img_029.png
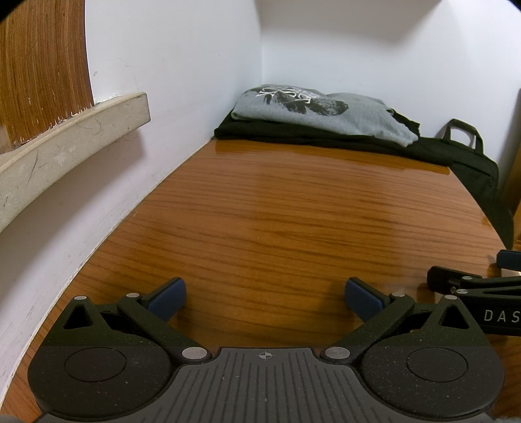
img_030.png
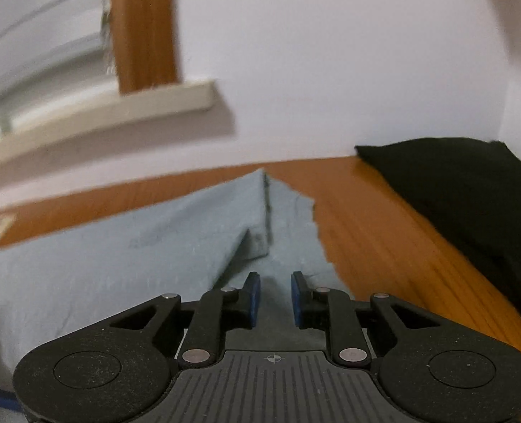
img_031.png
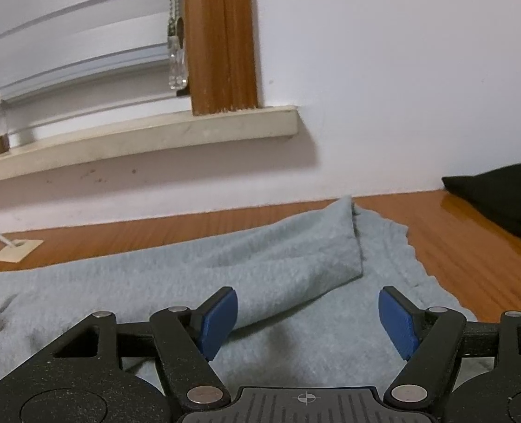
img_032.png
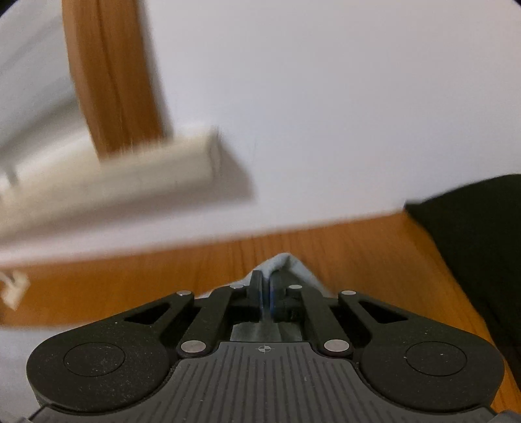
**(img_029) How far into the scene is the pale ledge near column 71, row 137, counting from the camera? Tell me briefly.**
Roughly 10.0 centimeters from the viewpoint.

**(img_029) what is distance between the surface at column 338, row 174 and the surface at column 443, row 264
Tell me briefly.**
Roughly 16.0 centimeters.

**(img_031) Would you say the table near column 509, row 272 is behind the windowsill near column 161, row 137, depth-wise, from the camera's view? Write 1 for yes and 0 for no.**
0

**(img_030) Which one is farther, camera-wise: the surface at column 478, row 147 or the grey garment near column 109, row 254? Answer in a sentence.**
The surface at column 478, row 147 is more distant.

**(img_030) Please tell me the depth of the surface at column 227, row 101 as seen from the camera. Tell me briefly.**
About 30.8 centimeters.

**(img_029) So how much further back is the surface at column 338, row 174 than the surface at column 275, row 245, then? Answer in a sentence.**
The surface at column 338, row 174 is farther by 9.3 centimeters.

